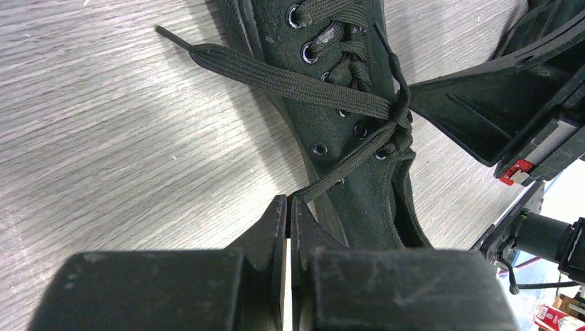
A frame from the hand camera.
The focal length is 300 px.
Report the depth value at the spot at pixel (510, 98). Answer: Around 17.4 centimeters.
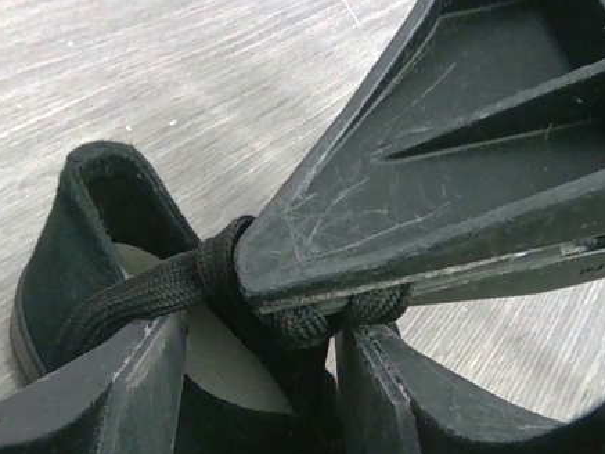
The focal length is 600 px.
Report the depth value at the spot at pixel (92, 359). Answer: Around 10.1 centimeters.
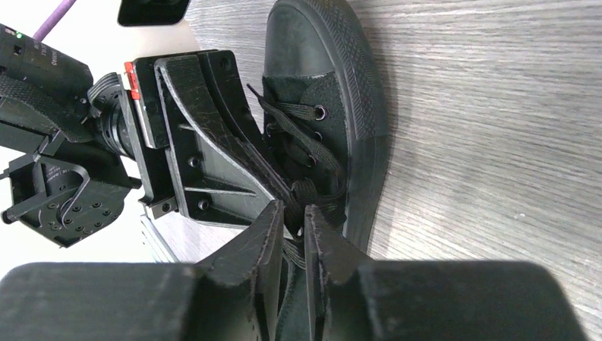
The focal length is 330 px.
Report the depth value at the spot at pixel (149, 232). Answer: Around 73.3 centimeters.
